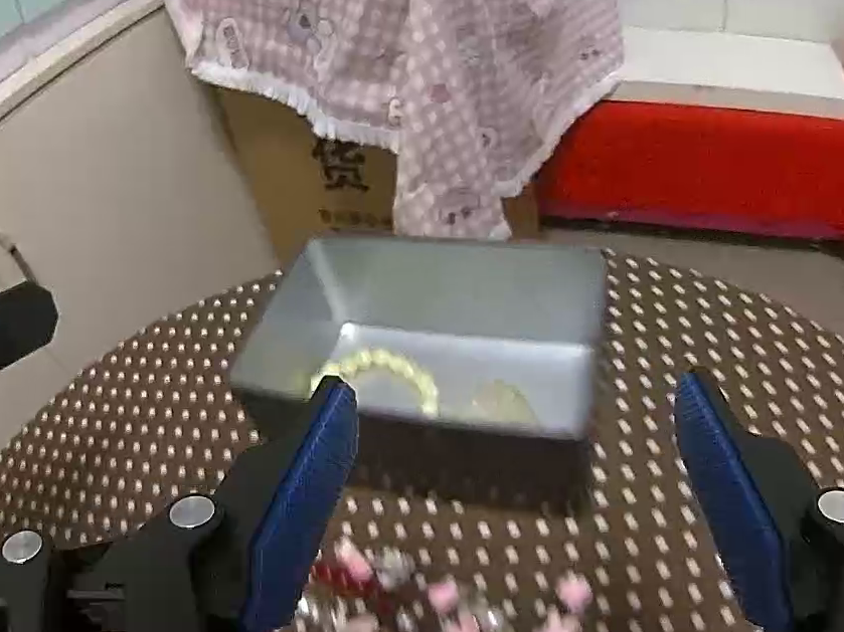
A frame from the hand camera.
The estimated width of the gray box is 112 mm.
The distance between the lens and the gray box is 309 mm.
